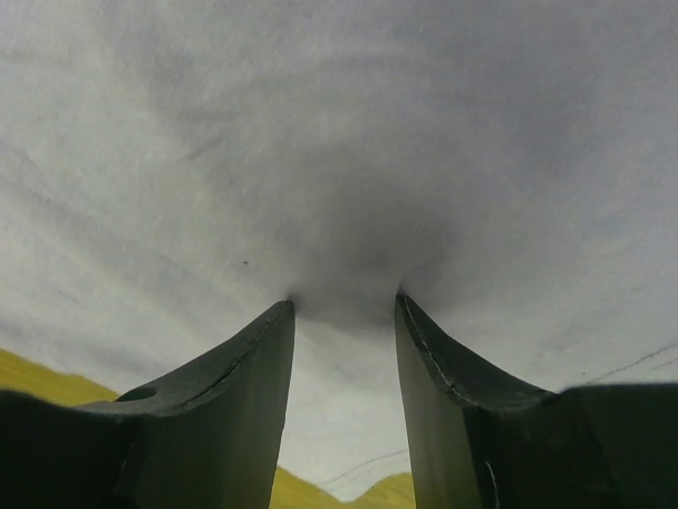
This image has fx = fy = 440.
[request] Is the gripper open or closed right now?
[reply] It's open, with a gap between the two fingertips.
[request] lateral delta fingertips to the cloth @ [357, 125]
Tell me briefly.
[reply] 0.5 centimeters right, more or less.
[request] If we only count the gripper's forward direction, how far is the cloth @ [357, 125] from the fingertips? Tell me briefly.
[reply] Still 1.5 centimeters.
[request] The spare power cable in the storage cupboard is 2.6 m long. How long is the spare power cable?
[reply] The spare power cable is 2.6 m long.
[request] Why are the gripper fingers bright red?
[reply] They're not red, they're dark, almost black.
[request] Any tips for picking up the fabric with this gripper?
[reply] Pinch a fold or an edge of it gently and lift slowly so it doesn't slip out.
